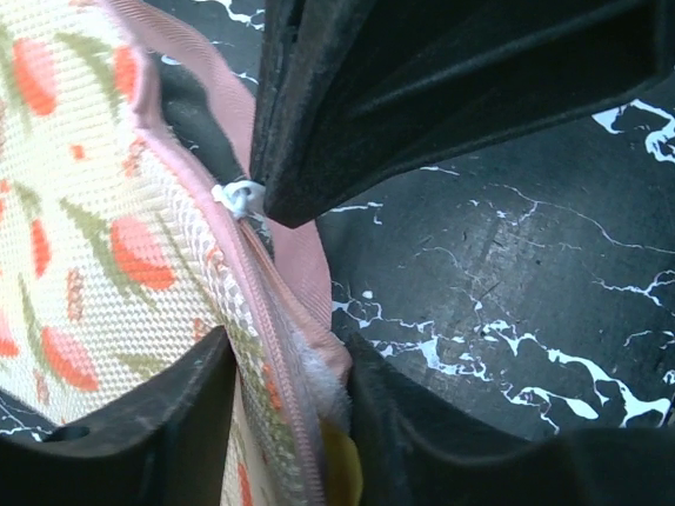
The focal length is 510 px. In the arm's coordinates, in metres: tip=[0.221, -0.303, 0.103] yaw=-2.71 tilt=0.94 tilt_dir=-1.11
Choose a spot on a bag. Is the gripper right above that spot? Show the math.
Bag: pixel (59, 250)
Spot straight below the gripper: (287, 341)
Offset right in the picture ≈ -0.079 m
Offset up in the picture ≈ 0.030 m
Picture right, in the arm's axes = (cos(yaw), sin(yaw)) = (cos(-2.71), sin(-2.71)) = (-0.908, -0.418)
Picture up, in the arm's axes = (-sin(yaw), cos(yaw)) = (0.418, -0.908)
Move = offset right × picture right + offset up × picture up = -0.079 × (-0.908, -0.418) + 0.030 × (0.418, -0.908) = (0.084, 0.006) m
New position = tip + move = (0.221, -0.303) + (0.084, 0.006) = (0.305, -0.297) m
Length of the move = √(0.084² + 0.006²) = 0.084 m
Lined up (within 0.02 m)? 0.084 ≥ 0.02, so no
